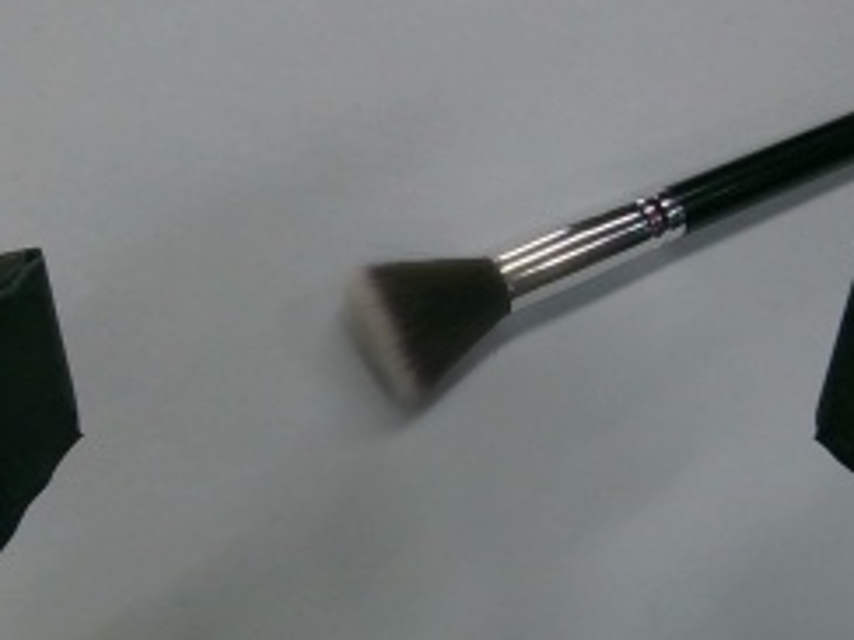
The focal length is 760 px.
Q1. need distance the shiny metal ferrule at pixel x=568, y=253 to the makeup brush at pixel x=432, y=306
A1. Straight line: 3.6 cm.

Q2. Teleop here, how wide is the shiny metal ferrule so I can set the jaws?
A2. Close to 1.3 cm.

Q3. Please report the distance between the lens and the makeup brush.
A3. It's 15.2 cm away.

